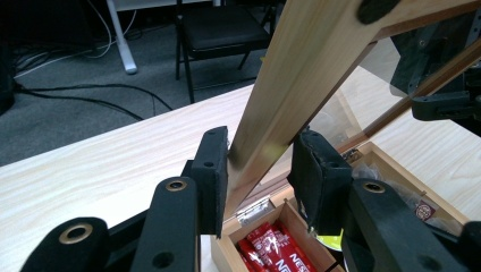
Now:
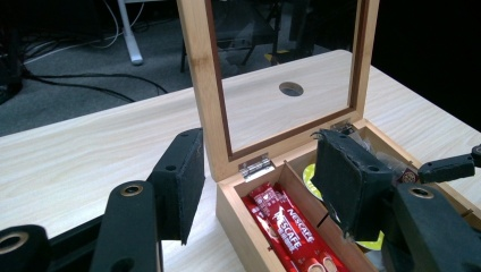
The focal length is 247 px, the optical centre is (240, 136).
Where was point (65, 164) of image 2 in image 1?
[46, 204]
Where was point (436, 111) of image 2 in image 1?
[443, 122]
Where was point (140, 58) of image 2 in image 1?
[134, 67]
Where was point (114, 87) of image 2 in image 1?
[108, 98]
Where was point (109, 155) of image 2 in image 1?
[94, 191]
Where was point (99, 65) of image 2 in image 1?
[92, 75]
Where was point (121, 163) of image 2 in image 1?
[108, 200]
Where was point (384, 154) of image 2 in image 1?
[394, 183]
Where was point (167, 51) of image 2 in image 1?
[161, 58]
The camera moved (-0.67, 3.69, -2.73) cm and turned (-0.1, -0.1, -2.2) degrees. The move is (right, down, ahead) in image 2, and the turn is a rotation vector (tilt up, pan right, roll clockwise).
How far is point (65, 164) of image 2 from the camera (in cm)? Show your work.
Same point in image 1: (46, 204)
Lens distortion: small
With the camera's turn undone = (46, 204) rotated by (0.1, 0.1, 2.2) degrees = (44, 196)
Parallax in y = 196 − 164 = 32 px
Pixels from centre = 196 − 136 = 60 px
Depth = (focal length × move down − pixels from centre × move ahead) / parallax = (247 × 3.69 − 60 × (-2.73)) / 32 = (911.43 − (-163.8)) / 32 = 1075.23 / 32 = 33.6 cm
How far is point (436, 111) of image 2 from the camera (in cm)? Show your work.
Same point in image 1: (443, 122)
Lens distortion: small
With the camera's turn undone = (443, 122) rotated by (0.1, 0.1, 2.2) degrees = (444, 129)
Parallax in y = 129 − 111 = 18 px
Pixels from centre = 129 − 136 = -7 px
Depth = (focal length × move down − pixels from centre × move ahead) / parallax = (247 × 3.69 − (-7) × (-2.73)) / 18 = (911.43 − 19.11) / 18 = 892.32 / 18 = 49.6 cm
